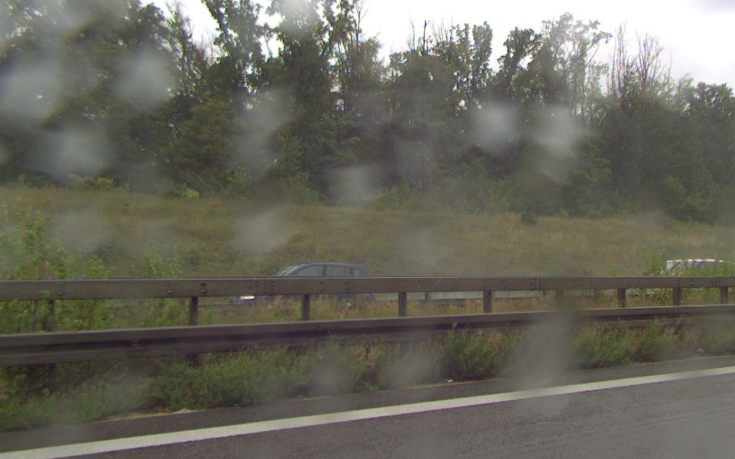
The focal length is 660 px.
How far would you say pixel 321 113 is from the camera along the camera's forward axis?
57.1m

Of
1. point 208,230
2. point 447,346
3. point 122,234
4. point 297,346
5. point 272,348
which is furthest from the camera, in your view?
point 208,230

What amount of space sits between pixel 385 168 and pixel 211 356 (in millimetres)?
63666

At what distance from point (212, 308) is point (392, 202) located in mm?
47473

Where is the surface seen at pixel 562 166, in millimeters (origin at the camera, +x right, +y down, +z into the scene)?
(20331, -6325, 68127)

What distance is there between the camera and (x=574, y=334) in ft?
28.6

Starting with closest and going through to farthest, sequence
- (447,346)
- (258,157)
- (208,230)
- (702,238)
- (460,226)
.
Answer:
(447,346), (208,230), (460,226), (258,157), (702,238)

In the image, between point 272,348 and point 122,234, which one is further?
point 122,234

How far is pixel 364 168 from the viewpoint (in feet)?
221

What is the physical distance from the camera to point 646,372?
7.97 metres

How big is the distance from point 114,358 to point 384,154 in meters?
64.4

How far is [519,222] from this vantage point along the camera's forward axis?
48.3 metres

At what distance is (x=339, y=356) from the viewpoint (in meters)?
7.07

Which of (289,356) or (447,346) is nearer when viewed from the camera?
(289,356)

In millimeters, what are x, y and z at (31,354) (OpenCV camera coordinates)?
(-3017, 1079, 5964)

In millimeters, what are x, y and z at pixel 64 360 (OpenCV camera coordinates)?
(-3039, 1258, 6637)

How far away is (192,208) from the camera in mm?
36581

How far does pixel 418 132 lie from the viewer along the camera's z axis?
2716 inches

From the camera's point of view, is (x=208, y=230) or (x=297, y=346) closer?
(x=297, y=346)

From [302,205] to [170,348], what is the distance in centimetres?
3451

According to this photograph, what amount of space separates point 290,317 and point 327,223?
31.6 meters

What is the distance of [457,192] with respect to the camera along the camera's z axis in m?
61.5

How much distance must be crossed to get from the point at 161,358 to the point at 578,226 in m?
47.5
